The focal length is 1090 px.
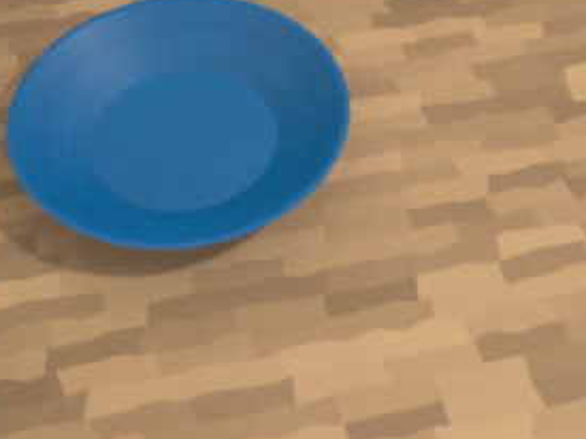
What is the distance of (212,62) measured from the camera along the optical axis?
533mm

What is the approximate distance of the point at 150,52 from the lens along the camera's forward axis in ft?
1.749

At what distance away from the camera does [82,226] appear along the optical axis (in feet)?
1.490

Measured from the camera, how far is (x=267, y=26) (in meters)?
0.528

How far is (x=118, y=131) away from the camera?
0.511 m

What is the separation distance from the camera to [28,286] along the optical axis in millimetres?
466
